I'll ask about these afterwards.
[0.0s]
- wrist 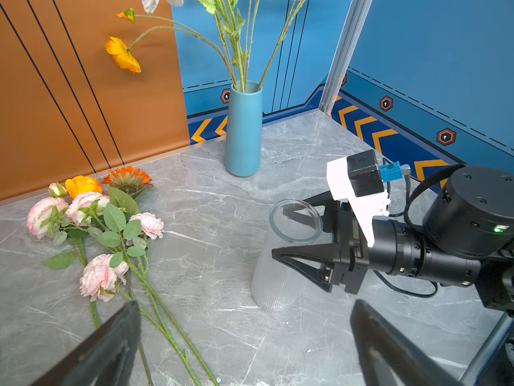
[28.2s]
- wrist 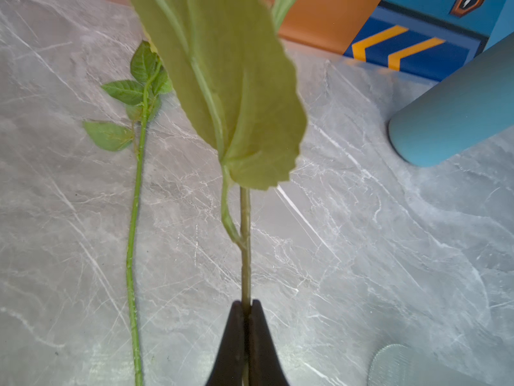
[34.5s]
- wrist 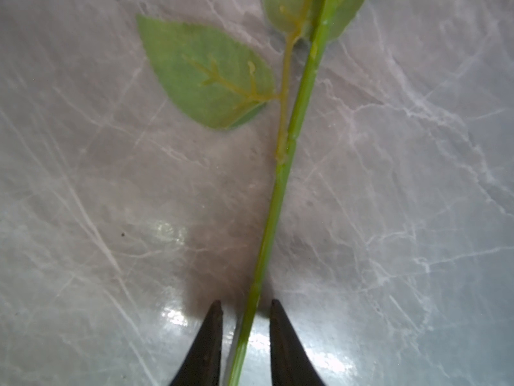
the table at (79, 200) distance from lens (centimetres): 8.7
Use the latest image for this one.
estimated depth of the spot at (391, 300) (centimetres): 10.3
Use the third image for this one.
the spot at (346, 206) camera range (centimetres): 9.5
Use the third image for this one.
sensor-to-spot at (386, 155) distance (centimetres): 9.4
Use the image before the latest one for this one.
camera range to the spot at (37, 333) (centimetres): 18.2
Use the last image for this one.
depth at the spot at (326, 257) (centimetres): 9.8
